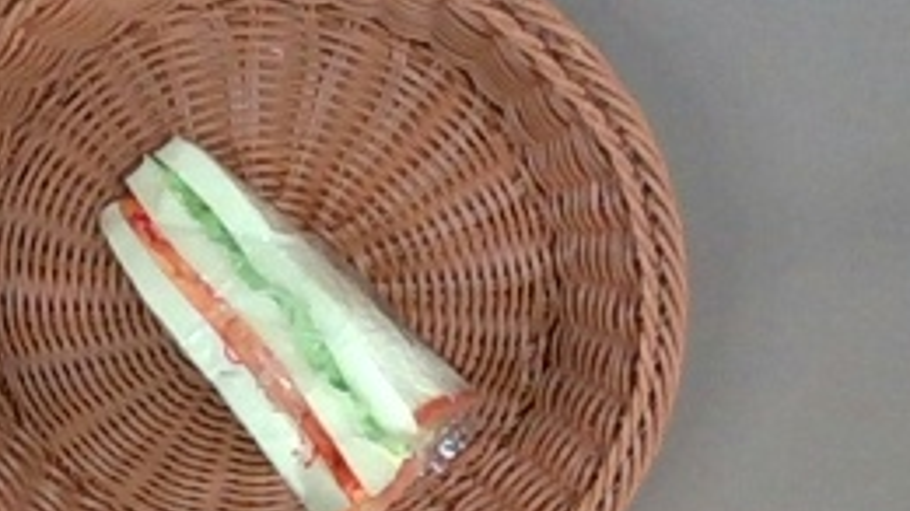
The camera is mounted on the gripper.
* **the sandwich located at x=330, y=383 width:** 5.9 cm
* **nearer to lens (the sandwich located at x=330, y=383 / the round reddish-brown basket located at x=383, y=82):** The sandwich
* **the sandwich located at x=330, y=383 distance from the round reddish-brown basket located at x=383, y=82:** 12.6 cm
